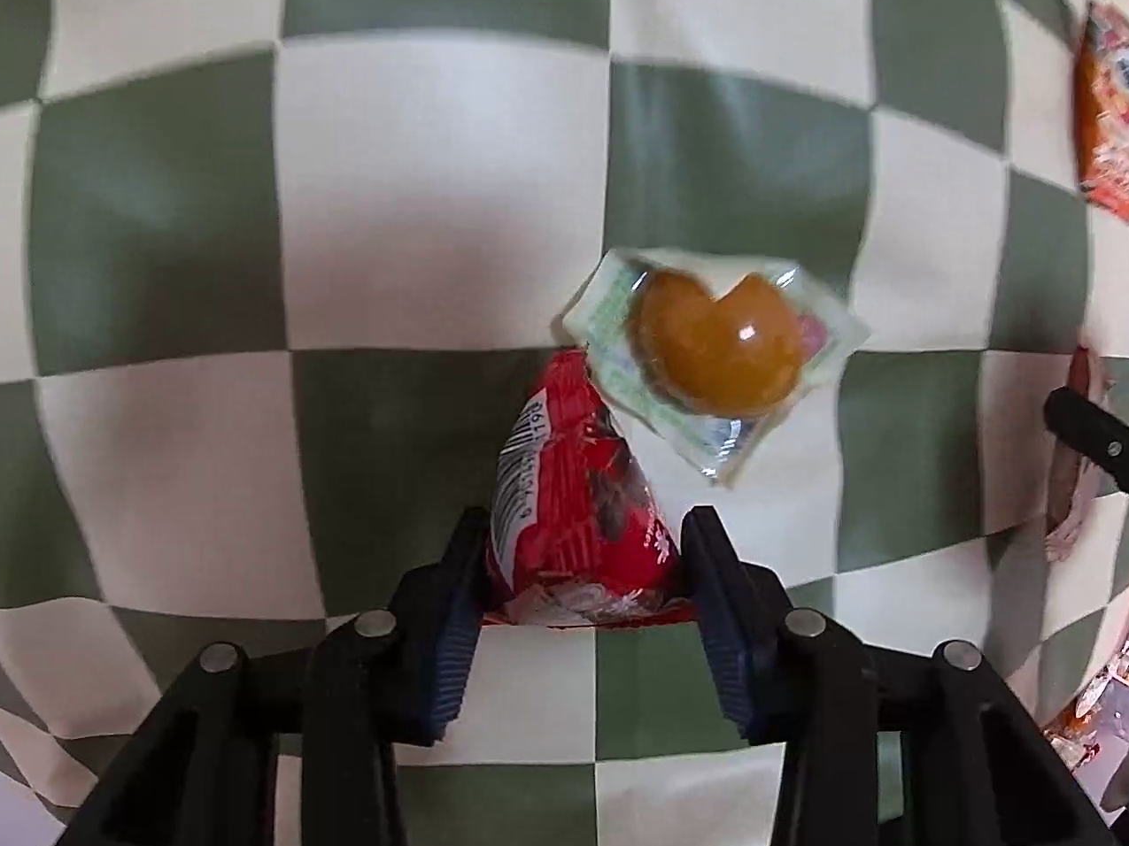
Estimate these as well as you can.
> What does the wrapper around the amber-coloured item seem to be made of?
Thin, partly clear plastic
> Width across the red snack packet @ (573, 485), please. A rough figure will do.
Roughly 3 cm.
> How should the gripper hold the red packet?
Grip it gently from both sides so the wrapper doesn't tear and the contents aren't crushed.
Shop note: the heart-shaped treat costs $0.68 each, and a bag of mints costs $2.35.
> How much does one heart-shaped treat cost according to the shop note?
One heart-shaped treat costs $0.68.
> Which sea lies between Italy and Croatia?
The Adriatic Sea
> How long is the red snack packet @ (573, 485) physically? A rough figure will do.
Roughly 5 cm.
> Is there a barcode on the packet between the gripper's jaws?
Yes, a barcode is printed on one side of it.
